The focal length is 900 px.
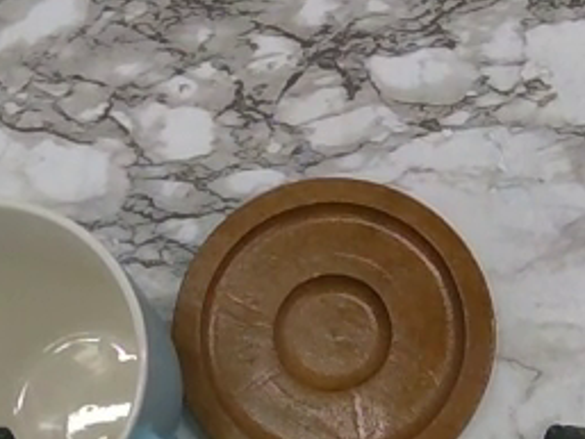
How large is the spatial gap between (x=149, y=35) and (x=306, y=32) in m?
0.06

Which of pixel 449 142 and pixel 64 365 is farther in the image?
pixel 449 142

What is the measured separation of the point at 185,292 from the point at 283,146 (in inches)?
2.61

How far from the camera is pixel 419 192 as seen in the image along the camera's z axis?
325mm

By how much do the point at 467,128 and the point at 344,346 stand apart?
94 millimetres

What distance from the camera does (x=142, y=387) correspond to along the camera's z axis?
20.7 cm

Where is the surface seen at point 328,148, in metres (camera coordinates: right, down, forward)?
(0.013, -0.025, 0.332)

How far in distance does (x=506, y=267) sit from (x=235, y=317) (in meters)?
0.10

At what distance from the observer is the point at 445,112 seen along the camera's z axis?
1.095ft

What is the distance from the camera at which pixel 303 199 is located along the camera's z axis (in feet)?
1.04

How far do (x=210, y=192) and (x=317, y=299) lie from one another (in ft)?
0.19

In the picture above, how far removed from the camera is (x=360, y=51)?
343 mm

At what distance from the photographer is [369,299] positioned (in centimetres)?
30.8

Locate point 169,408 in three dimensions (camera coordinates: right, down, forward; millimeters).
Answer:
(-35, 53, 248)

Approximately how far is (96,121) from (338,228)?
3.96 inches

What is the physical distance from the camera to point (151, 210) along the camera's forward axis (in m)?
0.33

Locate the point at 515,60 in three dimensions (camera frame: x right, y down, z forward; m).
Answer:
(0.083, -0.058, 0.338)

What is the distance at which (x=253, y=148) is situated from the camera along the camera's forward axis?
13.15 inches

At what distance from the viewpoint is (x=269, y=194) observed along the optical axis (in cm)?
31.7
